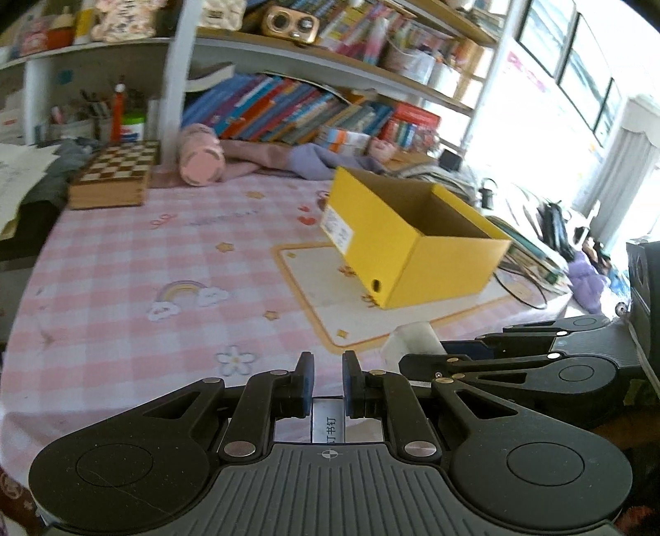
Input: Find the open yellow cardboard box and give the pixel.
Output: (413, 239)
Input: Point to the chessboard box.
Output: (114, 177)
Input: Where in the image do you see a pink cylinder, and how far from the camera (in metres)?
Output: (202, 159), 0.513 meters
